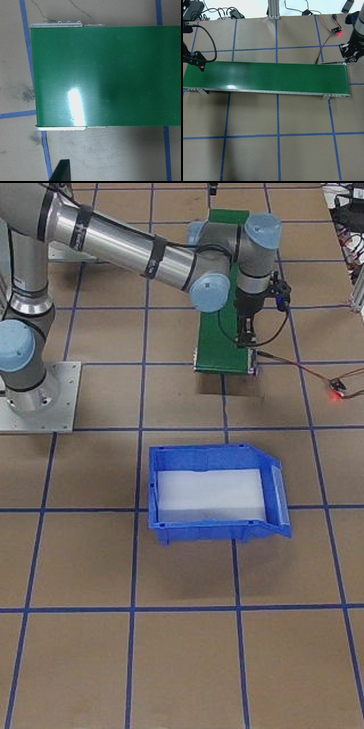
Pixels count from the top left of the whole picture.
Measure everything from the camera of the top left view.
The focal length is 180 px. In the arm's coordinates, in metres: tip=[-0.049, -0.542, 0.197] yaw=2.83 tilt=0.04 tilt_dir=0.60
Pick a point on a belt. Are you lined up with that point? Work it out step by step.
Belt: at (133, 76)
Spot straight below the gripper: (120, 121)
Error right in the picture ~ 0.020 m
Error up in the picture ~ 0.071 m
Picture right, in the arm's axes = (cos(yaw), sin(yaw)) = (cos(2.83), sin(2.83)) = (-0.952, 0.307)
Picture up, in the arm's axes = (-sin(yaw), cos(yaw)) = (-0.307, -0.952)
Move = error right * picture right + error up * picture up = 0.020 * (-0.952, 0.307) + 0.071 * (-0.307, -0.952) = (-0.041, -0.061) m
New position = tip + move = (-0.049, -0.542) + (-0.041, -0.061) = (-0.090, -0.603) m
Length of the move = sqrt((-0.041)**2 + (-0.061)**2) = 0.073 m
Lined up (within 0.02 m)? 0.073 >= 0.02, so no
